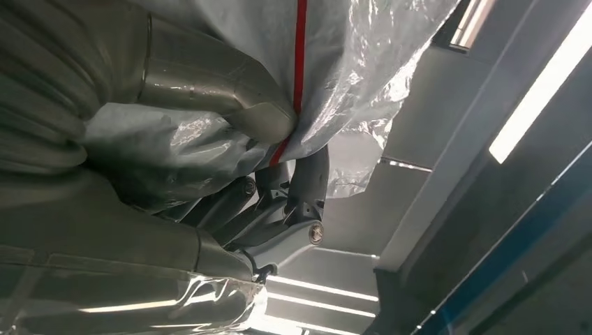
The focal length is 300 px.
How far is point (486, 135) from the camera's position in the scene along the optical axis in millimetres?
2244

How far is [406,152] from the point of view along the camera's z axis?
2.480 metres

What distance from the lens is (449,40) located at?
2027 millimetres

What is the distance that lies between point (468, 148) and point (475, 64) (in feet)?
2.066

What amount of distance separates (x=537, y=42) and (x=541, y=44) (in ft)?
0.085

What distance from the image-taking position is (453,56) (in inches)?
81.25

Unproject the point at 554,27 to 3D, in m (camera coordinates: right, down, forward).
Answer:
(1.589, -0.882, 1.824)

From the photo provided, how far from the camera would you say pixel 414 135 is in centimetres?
239.6

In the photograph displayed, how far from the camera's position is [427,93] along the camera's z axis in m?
2.222

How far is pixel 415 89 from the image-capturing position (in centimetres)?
222.8

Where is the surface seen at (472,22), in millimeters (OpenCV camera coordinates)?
(1161, -976, 1948)

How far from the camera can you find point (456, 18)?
1960 millimetres

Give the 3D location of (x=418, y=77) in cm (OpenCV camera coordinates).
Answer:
(90.2, -68.5, 218.3)

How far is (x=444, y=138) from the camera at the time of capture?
234.7 cm
